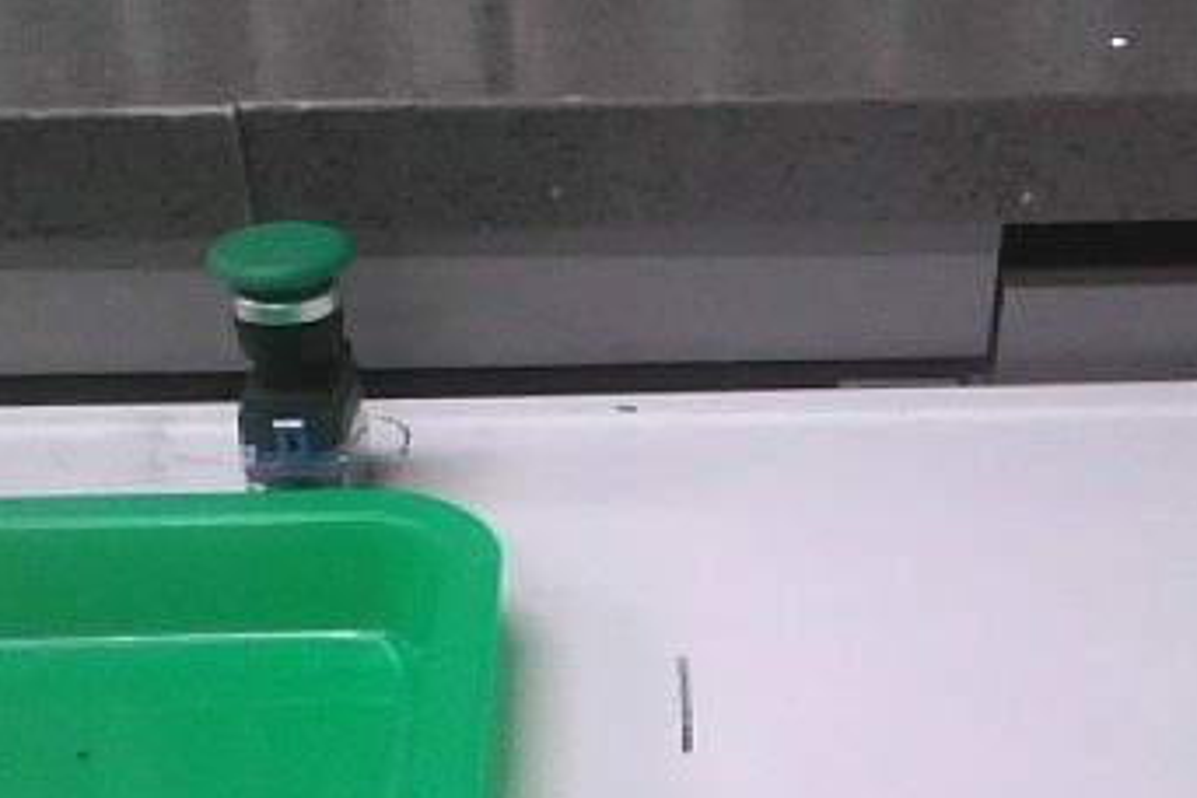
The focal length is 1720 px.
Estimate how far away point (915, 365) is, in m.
0.552
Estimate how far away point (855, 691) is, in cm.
40.7
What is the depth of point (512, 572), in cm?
45.4
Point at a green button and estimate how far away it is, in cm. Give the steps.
Pixel: (274, 260)
Edge pixels: (208, 259), (348, 259)
Size in pixels = 348 - 208 = 140 px
Actual size: about 3.6 cm
Depth = focal length * actual size / size in pixels = 1720 * 3.6 / 140 = 44.2 cm
